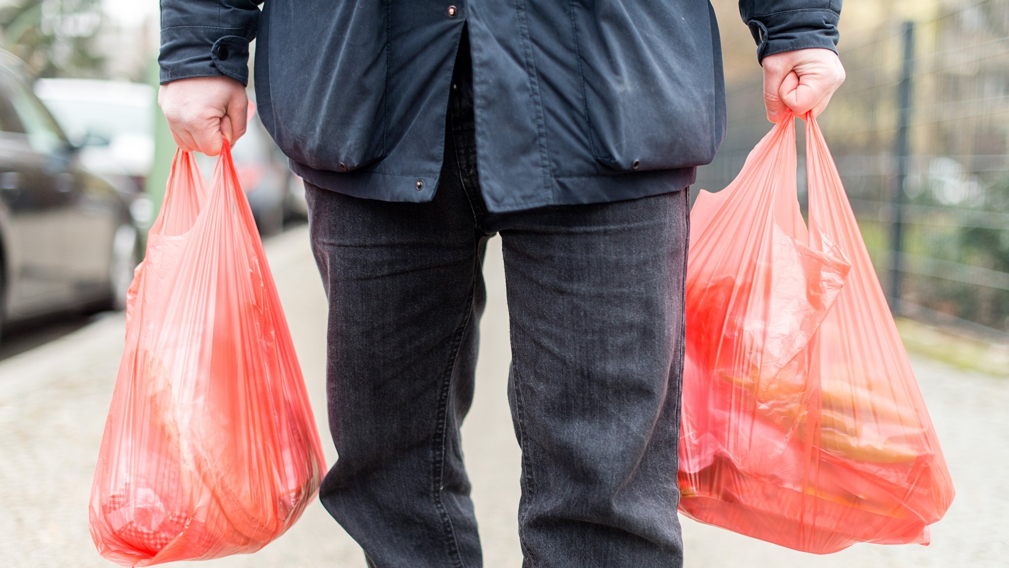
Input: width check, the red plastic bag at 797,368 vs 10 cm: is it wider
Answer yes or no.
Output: yes
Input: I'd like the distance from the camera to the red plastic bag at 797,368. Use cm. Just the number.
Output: 134
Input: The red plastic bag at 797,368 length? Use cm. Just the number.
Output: 47
